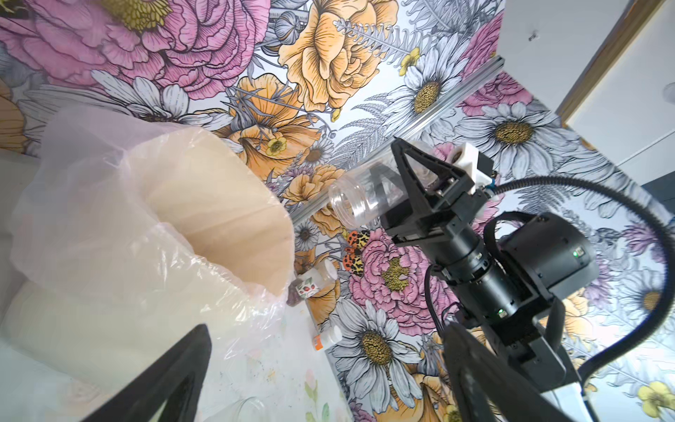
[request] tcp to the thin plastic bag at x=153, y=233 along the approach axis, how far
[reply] Close to 93mm.
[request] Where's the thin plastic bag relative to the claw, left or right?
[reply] Looks like left.
